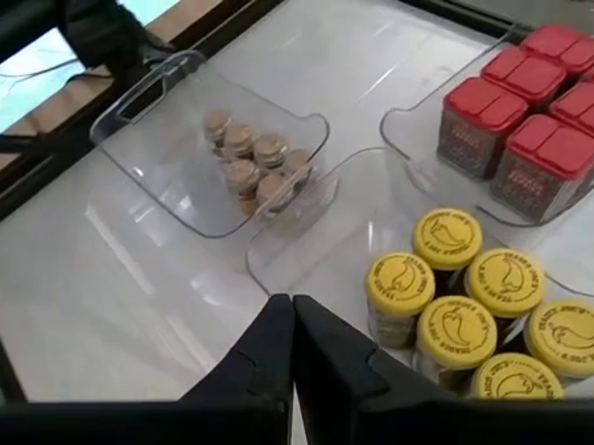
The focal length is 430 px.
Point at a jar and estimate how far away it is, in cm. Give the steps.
Pixel: (400, 277)
Opposite edges: (367, 300), (430, 300)
Span in pixels = 430 - 367 = 63 px
Real span ≈ 4.4 cm
Distance = focal length · real span / span in pixels = 430 · 4.4 / 63 = 30.0 cm
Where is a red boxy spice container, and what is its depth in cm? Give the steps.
Pixel: (553, 153)
Opposite edges: (517, 212), (568, 125)
Span in pixels = √((568 - 517)² + (212 - 125)²) = 101 px
Real span ≈ 9.2 cm
Distance = focal length · real span / span in pixels = 430 · 9.2 / 101 = 39.2 cm
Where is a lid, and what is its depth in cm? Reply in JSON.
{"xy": [448, 230], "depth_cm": 32.4}
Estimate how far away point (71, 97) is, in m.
0.720
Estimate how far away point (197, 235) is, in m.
0.524
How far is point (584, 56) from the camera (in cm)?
40.4
